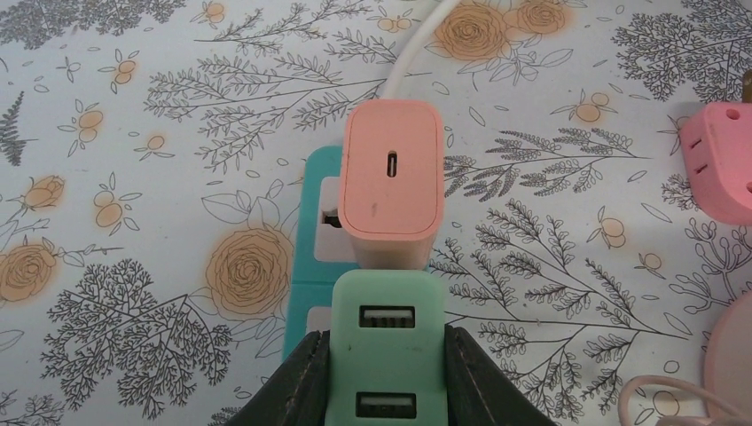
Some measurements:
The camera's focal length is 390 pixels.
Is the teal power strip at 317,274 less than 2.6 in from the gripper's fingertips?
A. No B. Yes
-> B.
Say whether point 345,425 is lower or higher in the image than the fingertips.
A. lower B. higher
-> A.
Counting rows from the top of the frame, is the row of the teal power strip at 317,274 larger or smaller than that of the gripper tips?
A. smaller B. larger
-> A.
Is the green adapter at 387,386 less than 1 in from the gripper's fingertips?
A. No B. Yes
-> B.
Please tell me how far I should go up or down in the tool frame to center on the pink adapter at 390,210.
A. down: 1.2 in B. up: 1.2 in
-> B.
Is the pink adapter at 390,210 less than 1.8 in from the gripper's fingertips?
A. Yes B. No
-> A.
